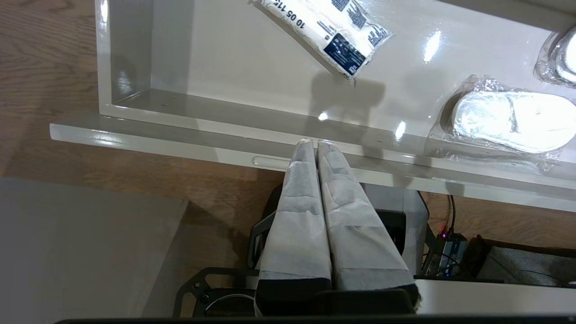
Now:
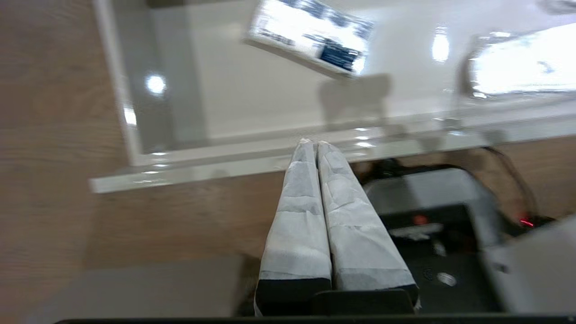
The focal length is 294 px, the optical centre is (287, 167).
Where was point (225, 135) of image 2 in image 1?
[204, 96]
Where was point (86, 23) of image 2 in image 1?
out of view
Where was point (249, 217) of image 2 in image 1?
[203, 168]
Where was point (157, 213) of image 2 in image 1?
hidden
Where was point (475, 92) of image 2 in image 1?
[453, 130]
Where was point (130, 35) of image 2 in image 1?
out of view
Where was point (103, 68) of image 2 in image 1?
out of view
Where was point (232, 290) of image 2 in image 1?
[170, 237]
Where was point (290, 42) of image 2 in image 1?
[300, 23]
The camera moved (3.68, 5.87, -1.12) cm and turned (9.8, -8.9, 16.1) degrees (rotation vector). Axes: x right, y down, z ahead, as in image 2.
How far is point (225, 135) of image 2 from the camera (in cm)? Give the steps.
Same point in image 1: (204, 96)
Lens distortion: small
With the camera's turn undone = (204, 96) rotated by (-9.8, 8.9, -16.1) degrees = (244, 167)
Shift in y = 167 - 135 = 32 px
Pixels from centre = 167 - 167 = 0 px
Depth = (focal length * move down - pixels from centre * move ahead) / shift = (294 * 5.87 - 0 * (-1.12)) / 32 = (1725.78 - 0) / 32 = 1725.78 / 32 = 53.9 cm
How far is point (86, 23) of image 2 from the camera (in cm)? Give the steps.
Same point in image 1: out of view, so can't triangulate
Depth by eye ≈ 90.6 cm
